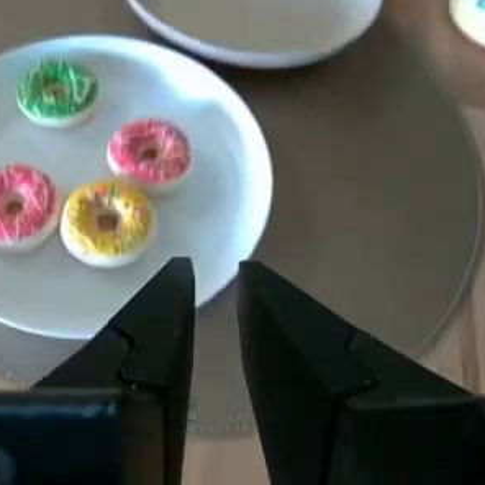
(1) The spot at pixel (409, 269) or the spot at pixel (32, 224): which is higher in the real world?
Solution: The spot at pixel (32, 224).
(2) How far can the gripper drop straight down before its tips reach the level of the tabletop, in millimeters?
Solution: 170 mm.
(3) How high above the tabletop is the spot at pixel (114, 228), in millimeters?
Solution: 19 mm.
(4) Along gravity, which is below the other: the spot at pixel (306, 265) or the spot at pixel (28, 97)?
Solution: The spot at pixel (306, 265).
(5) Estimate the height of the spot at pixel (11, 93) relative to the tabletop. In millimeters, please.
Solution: 16 mm.
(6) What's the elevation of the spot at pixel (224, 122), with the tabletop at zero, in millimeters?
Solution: 19 mm.
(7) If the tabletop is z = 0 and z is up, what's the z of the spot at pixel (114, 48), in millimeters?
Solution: 25 mm.
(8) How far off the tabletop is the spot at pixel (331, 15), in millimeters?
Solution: 17 mm.
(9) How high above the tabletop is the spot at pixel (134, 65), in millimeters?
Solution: 20 mm.
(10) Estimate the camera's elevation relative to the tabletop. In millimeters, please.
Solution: 271 mm.
